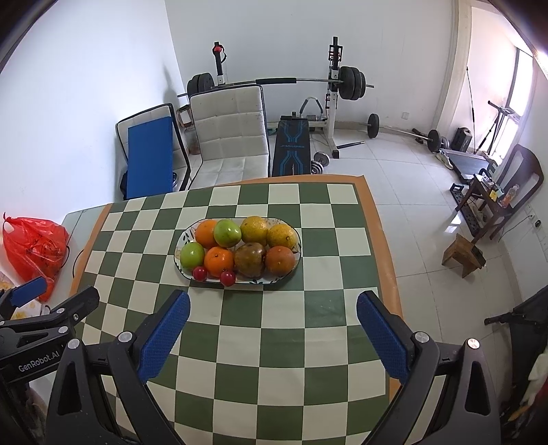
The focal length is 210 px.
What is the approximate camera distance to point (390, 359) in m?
0.070

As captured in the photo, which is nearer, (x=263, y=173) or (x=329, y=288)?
(x=329, y=288)

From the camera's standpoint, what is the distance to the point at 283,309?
1.248ft

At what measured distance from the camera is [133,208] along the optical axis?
0.570m

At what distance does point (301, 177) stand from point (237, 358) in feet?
1.592

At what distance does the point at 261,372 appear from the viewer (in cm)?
31.4

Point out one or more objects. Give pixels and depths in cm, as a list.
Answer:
- dull brownish-green fruit (249, 259): 37.2 cm
- oval plate (183, 236): 46.1 cm
- green apple (192, 254): 39.7 cm
- darker orange (279, 261): 36.6 cm

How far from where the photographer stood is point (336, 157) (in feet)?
5.861

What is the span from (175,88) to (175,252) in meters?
1.974

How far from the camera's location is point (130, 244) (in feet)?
1.609

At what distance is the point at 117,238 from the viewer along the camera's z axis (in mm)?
507

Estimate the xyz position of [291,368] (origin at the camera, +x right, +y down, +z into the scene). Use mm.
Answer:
(34, 239, 315)

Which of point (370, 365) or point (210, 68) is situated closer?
point (370, 365)

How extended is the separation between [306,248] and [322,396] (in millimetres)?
308

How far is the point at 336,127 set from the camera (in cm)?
213.6

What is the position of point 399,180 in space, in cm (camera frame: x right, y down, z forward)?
(113.6, -46.1, 160.1)

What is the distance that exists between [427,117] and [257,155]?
2.373m

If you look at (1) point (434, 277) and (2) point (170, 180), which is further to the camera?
(1) point (434, 277)
